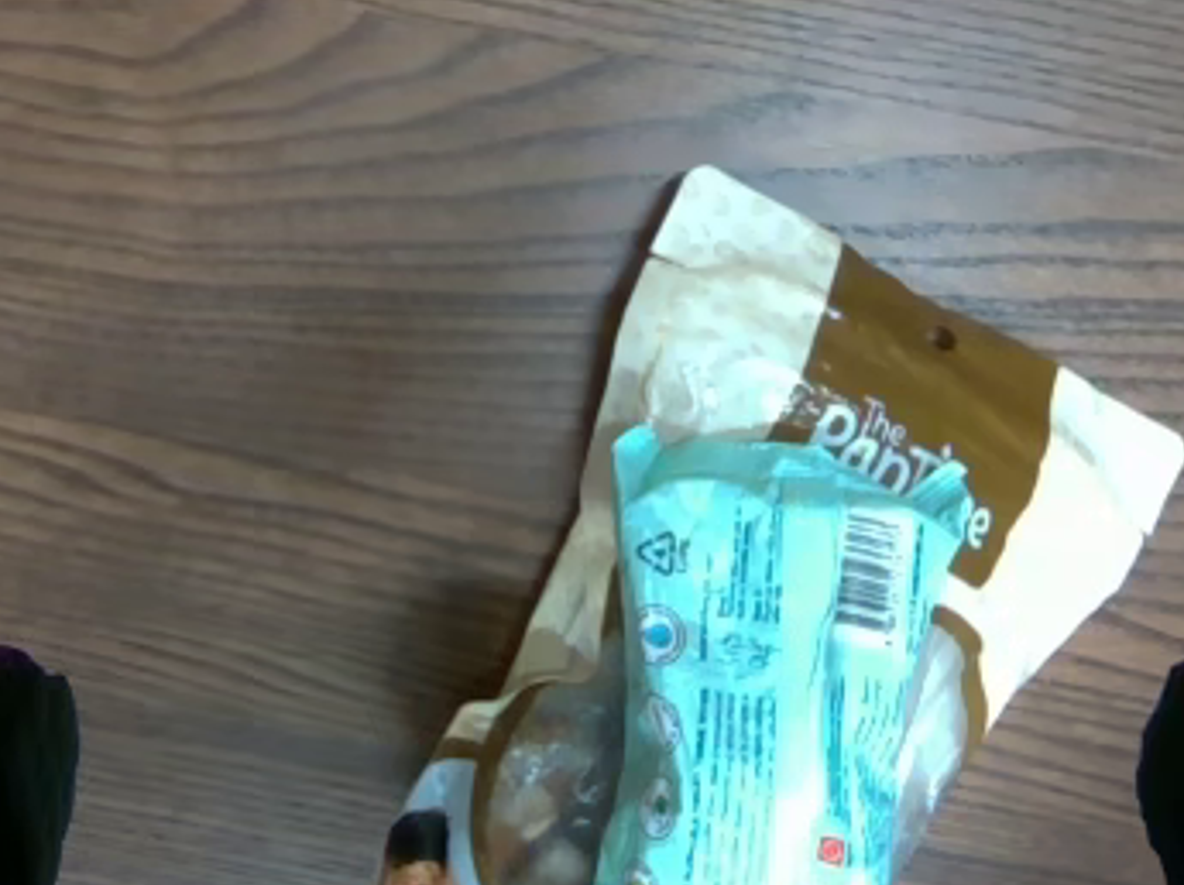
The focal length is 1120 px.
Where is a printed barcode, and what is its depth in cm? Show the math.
Pixel: (876, 536)
Edge pixels: (865, 630), (881, 514)
Size in the image = √((881 - 865)² + (630 - 514)²) = 117 px
True size ≈ 2.5 cm
Distance from the camera = focal length · true size / size in the image = 1120 · 2.5 / 117 = 23.9 cm
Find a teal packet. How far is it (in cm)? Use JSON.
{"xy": [784, 560], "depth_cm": 24.3}
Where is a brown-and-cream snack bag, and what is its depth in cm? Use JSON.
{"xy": [777, 348], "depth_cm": 26.2}
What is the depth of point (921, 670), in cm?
26.2
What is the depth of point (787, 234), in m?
0.274
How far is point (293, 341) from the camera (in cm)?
29.7
